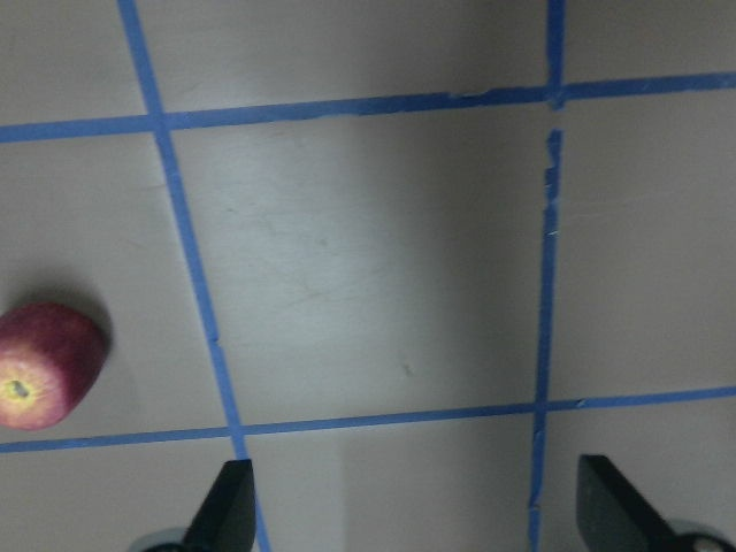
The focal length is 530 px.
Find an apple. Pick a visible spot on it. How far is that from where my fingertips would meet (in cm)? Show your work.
Where the fingertips would meet: at (412, 469), depth ≈ 16.0 cm
Apple: at (52, 345), depth ≈ 35.3 cm
Ahead = object depth − fingertip depth = 35.3 − 16.0 = 19.3 cm
Right of the fingertips ≈ -22.4 cm
Down from the fingertips ≈ -1.3 cm
Total distance = √(ahead² + right² + down²) = √(19.3² + (-22.4)² + (-1.3)²) = 29.6 cm
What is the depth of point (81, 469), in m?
0.436
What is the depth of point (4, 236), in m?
0.351
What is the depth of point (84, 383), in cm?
36.6
